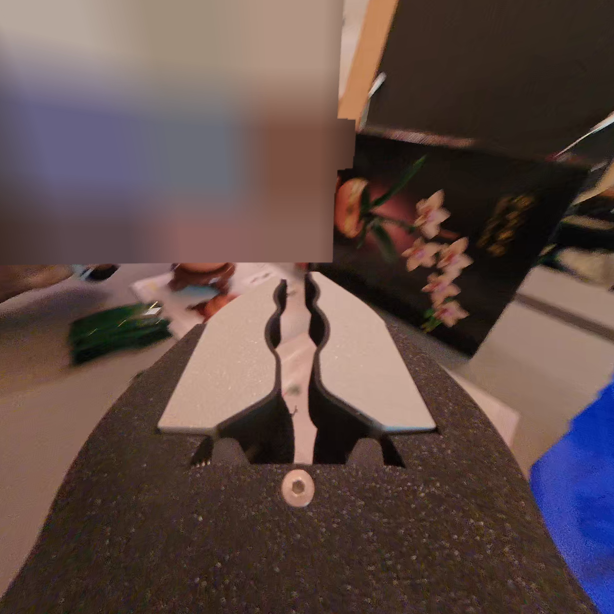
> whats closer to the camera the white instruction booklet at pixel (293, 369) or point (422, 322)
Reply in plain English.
It looks like the white instruction booklet at pixel (293, 369) is nearer.
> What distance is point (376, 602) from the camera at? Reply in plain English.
Point (376, 602) sits about 3.9 centimetres away.
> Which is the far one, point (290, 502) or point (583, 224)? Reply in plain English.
That would be point (583, 224).
